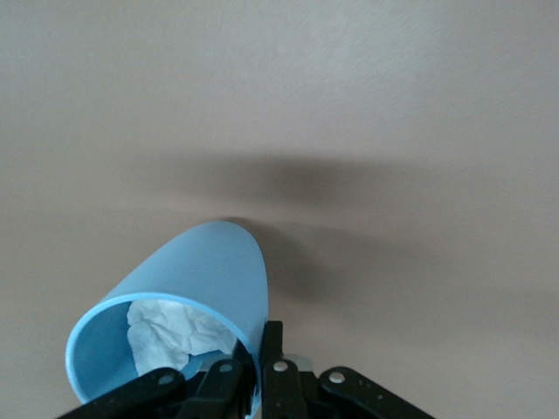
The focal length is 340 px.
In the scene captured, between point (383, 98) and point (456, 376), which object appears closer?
point (383, 98)

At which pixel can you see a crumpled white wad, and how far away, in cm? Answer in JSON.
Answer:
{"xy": [175, 332], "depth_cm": 17.8}

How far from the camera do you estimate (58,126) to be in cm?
23.8

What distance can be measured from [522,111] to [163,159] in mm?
237

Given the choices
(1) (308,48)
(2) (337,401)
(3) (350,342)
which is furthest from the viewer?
(3) (350,342)

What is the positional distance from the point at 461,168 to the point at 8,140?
0.320 m

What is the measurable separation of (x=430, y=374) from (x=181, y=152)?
262 millimetres

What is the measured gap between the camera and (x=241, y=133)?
0.228 meters

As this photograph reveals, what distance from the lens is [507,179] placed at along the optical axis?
222mm

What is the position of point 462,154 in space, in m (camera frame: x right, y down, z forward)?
(0.118, -0.038, 0.220)

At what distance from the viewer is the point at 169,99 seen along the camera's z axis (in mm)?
226

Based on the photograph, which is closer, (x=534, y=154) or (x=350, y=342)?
(x=534, y=154)

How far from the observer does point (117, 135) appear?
0.236 metres

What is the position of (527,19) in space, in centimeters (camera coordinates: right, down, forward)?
(14.2, -11.2, 19.4)

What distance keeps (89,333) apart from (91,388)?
0.023 meters

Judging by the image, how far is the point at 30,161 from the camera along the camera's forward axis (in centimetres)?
24.8

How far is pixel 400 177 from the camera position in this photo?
228 millimetres

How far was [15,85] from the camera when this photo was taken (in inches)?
9.11
